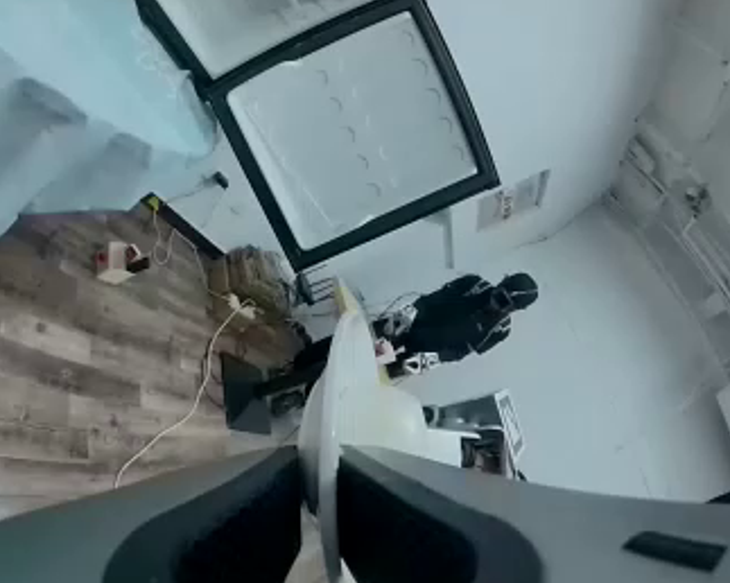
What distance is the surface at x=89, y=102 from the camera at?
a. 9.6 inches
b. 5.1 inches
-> a
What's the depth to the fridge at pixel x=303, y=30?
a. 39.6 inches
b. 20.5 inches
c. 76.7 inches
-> b
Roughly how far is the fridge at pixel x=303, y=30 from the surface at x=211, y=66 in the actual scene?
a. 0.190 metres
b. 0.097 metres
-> a
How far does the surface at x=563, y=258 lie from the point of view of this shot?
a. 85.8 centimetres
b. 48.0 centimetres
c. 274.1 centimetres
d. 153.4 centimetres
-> c
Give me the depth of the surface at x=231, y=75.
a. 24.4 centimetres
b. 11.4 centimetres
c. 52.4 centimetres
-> c
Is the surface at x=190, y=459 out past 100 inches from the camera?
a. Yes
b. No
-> b
